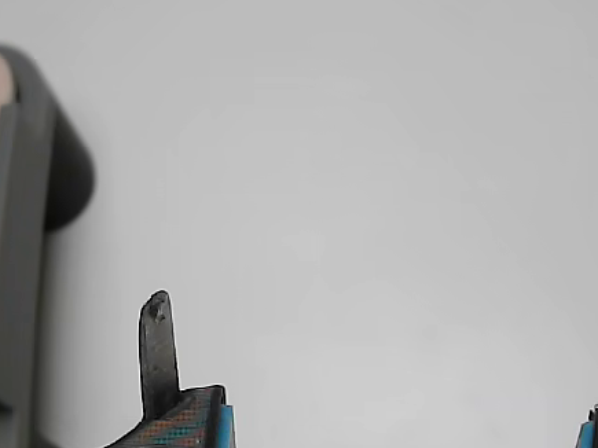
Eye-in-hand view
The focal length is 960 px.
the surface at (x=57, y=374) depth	0.31 metres
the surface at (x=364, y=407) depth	0.29 metres
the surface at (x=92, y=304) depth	0.32 metres
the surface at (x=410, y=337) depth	0.30 metres
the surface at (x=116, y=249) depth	0.33 metres
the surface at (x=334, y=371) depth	0.30 metres
